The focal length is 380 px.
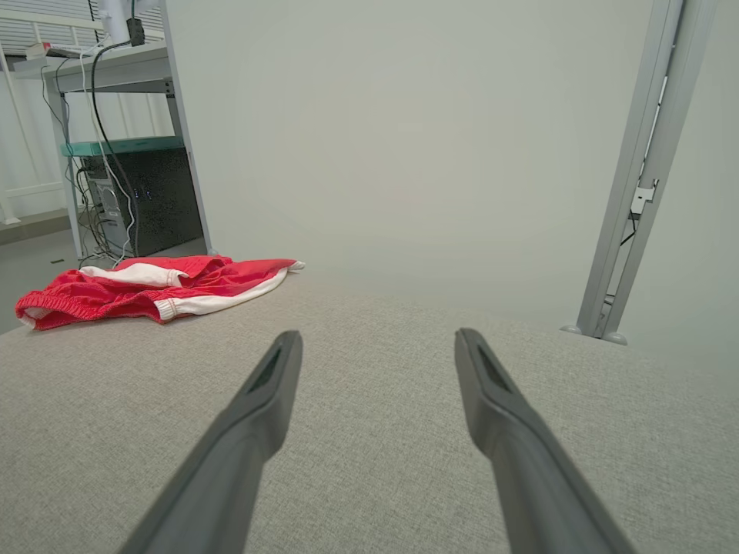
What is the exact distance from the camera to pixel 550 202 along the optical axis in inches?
26.29

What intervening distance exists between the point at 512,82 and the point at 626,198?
0.878ft

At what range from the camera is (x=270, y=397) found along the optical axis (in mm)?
85

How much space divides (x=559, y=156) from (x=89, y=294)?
0.709 m

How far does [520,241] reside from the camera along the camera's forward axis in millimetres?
708

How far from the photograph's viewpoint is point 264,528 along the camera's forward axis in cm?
20.0

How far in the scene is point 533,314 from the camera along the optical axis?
0.725m

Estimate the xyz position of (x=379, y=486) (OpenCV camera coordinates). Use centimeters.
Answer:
(0.6, 12.6, 21.8)

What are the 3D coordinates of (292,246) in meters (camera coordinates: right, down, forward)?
(-0.201, -0.079, 1.003)

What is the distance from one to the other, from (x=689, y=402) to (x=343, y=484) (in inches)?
10.45

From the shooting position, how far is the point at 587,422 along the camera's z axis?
255 millimetres

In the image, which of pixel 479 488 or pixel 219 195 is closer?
pixel 479 488

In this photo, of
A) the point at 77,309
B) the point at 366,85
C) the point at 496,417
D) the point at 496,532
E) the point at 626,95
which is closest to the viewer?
the point at 496,417

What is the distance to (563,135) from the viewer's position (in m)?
0.634

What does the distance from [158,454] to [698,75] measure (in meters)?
0.791

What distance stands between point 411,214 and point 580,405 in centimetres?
58.4

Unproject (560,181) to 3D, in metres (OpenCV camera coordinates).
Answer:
(0.324, -0.162, 0.651)

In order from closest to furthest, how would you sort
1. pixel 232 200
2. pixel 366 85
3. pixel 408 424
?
pixel 408 424 < pixel 366 85 < pixel 232 200

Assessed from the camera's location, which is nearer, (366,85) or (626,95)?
(626,95)

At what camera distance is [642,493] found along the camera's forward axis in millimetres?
198

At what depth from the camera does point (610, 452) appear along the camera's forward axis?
0.228 metres

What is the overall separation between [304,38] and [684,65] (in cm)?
67.6
